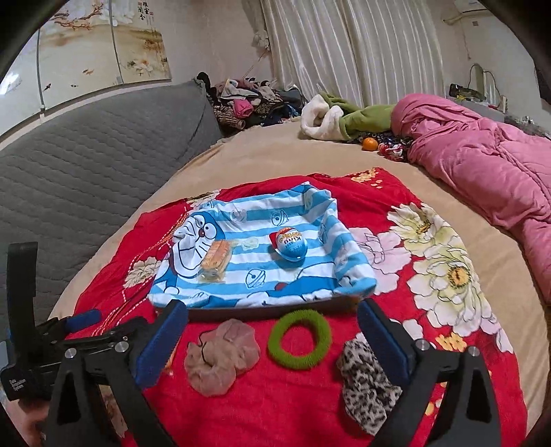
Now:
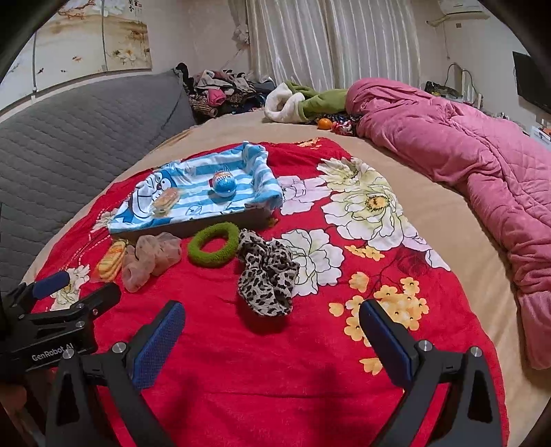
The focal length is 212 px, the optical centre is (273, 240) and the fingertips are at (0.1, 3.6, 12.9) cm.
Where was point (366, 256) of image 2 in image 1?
[452, 348]
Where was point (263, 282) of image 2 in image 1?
[374, 404]
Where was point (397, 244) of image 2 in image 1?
[476, 328]
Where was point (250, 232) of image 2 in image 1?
[358, 347]
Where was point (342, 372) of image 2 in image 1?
out of view
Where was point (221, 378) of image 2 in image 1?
out of view
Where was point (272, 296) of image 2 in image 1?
[384, 418]
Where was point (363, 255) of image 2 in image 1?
[450, 347]
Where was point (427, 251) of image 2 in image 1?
[498, 332]
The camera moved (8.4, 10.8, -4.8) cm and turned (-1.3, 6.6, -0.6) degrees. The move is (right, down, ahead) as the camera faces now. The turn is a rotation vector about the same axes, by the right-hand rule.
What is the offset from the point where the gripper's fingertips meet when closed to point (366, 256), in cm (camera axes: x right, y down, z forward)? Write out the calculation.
Match in image 1: (452, 348)
Lens distortion: too large to triangulate
Depth by eye ≈ 23.1 cm
Right of the camera ≈ 10.8 cm
Down from the camera ≈ 1.9 cm
Offset = (right, down, depth) − fingertips = (10.8, 1.9, 23.1) − (0.1, 3.6, 12.9) = (10.7, -1.7, 10.2) cm
Between the fingers? no
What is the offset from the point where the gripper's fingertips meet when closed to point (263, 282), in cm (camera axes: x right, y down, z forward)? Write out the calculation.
Match in image 1: (374, 404)
Lens distortion: too large to triangulate
Depth by eye ≈ 19.3 cm
Right of the camera = (x − centre x) × depth ÷ focal length = (263 − 273) × 19.3 ÷ 212 = -0.9 cm
Down from the camera = (y − centre y) × depth ÷ focal length = (282 − 240) × 19.3 ÷ 212 = 3.8 cm
Offset = (right, down, depth) − fingertips = (-0.9, 3.8, 19.3) − (0.1, 3.6, 12.9) = (-1.0, 0.2, 6.4) cm
Between the fingers? no
